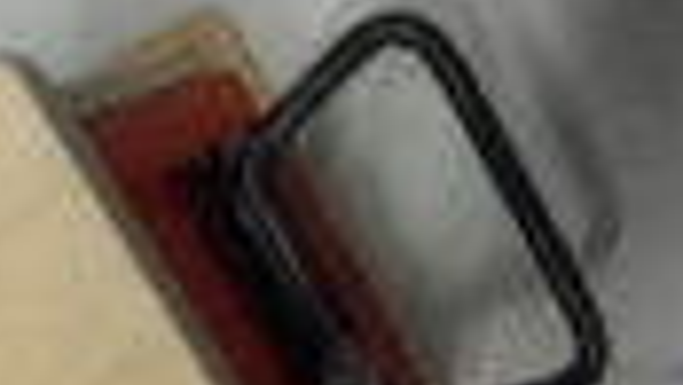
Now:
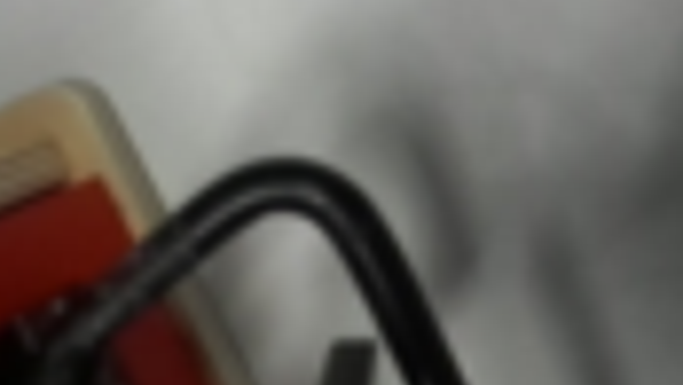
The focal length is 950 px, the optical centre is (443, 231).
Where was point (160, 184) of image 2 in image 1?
[269, 74]
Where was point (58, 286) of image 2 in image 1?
[229, 130]
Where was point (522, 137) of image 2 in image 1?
[526, 13]
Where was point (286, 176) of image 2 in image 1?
[388, 22]
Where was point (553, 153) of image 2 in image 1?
[548, 22]
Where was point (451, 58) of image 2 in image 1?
out of view
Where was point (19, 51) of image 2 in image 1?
out of view
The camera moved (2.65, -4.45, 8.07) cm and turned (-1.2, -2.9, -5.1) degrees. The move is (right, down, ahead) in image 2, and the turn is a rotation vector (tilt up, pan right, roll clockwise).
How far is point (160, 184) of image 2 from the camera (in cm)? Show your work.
Same point in image 1: (269, 74)
Lens distortion: small
Corrected for the turn = (269, 74) rotated by (1.2, 2.9, 5.1) degrees = (333, 42)
Shift in x = 333 − 160 = 173 px
Pixels from centre = 333 − 443 = -110 px
Depth = (focal length × move right − pixels from centre × move ahead) / shift = (950 × 2.65 − (-110) × 8.07) / 173 = (2517.5 − (-887.7)) / 173 = 3405.2 / 173 = 19.7 cm
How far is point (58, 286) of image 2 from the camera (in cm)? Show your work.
Same point in image 1: (229, 130)
Lens distortion: small
Corrected for the turn = (229, 130) rotated by (1.2, 2.9, 5.1) degrees = (289, 95)
Shift in x = 289 − 58 = 231 px
Pixels from centre = 289 − 443 = -154 px
Depth = (focal length × move right − pixels from centre × move ahead) / shift = (950 × 2.65 − (-154) × 8.07) / 231 = (2517.5 − (-1242.78)) / 231 = 3760.28 / 231 = 16.3 cm
